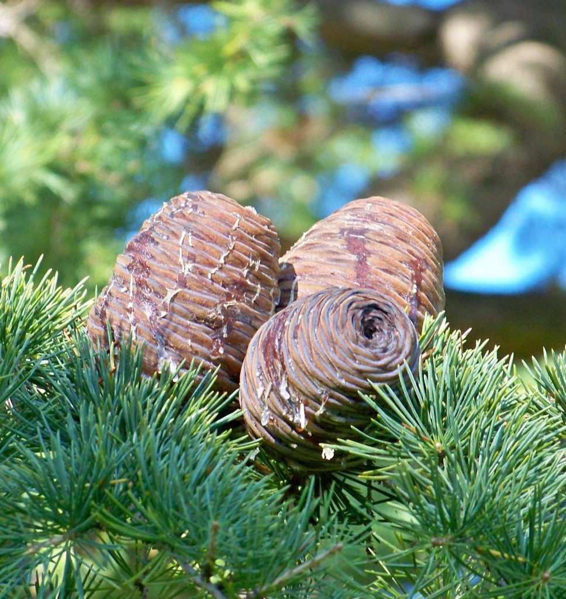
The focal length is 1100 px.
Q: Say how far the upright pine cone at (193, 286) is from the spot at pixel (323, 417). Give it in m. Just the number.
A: 0.067
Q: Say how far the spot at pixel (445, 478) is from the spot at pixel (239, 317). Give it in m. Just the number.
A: 0.094
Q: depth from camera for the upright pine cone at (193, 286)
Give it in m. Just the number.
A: 0.378
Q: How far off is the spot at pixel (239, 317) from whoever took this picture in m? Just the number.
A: 0.381
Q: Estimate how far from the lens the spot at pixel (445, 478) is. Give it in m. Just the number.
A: 0.331
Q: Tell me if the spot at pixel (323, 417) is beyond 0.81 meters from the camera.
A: no
